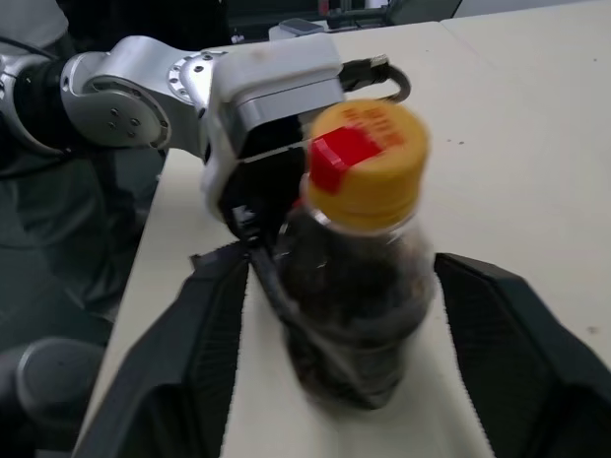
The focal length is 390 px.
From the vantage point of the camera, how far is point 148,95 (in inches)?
8.74

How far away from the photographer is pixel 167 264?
0.282 metres

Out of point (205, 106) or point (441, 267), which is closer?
point (441, 267)

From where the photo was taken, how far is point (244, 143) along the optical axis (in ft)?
0.443

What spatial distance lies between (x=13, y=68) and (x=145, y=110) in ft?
0.311

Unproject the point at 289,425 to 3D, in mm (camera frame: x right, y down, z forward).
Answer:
(-8, 98, 193)

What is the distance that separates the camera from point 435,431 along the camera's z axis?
184 mm

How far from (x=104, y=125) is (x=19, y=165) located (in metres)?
0.094

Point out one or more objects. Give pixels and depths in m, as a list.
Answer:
- bottle (351, 316): 0.111 m

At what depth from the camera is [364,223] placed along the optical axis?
0.299ft

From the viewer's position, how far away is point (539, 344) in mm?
64

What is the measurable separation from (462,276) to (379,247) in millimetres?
21

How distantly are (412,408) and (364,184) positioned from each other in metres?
0.154

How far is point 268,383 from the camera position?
20.9cm

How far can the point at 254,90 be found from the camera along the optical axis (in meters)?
0.128

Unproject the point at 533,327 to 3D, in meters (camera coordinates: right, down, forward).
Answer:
(0.039, 0.017, 0.066)

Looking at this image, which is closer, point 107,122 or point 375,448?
point 375,448

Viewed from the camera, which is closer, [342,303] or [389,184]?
[389,184]
